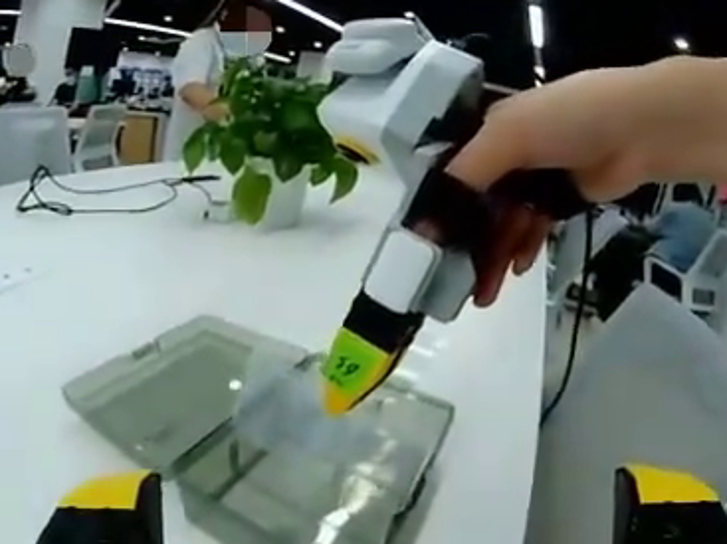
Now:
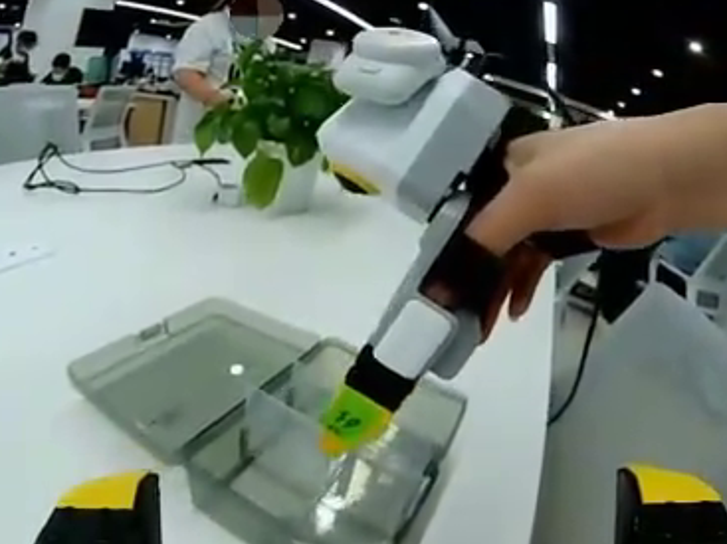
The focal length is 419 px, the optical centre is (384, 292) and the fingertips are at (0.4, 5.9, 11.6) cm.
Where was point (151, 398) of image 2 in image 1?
[145, 417]
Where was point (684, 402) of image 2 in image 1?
[678, 403]
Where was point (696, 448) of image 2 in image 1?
[692, 449]
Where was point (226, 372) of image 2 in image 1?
[222, 388]
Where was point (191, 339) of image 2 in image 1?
[182, 357]
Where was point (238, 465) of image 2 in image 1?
[229, 480]
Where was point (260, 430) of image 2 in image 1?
[250, 445]
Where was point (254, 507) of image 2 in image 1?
[244, 520]
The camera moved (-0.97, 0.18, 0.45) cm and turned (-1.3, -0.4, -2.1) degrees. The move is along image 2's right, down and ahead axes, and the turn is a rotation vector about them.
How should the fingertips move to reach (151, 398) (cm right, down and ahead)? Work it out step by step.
Same point in image 1: (145, 417)
Lens distortion: too large to triangulate
Estimated depth ≈ 22.7 cm
Right of the camera ≈ -14.6 cm
Down from the camera ≈ 6.6 cm
From the fingertips = (right, down, depth) − fingertips = (-14.6, 6.6, 22.7) − (0.4, 5.9, 11.6) = (-15.0, 0.7, 11.1) cm
If I closed now, would that point be between the fingertips? no
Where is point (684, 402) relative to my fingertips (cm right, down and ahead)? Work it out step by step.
Same point in image 1: (678, 403)
Lens distortion: too large to triangulate
Estimated depth ≈ 24.7 cm
Right of the camera ≈ 22.6 cm
Down from the camera ≈ 8.3 cm
From the fingertips = (right, down, depth) − fingertips = (22.6, 8.3, 24.7) − (0.4, 5.9, 11.6) = (22.2, 2.4, 13.1) cm
If I closed now, would that point be between the fingertips? no
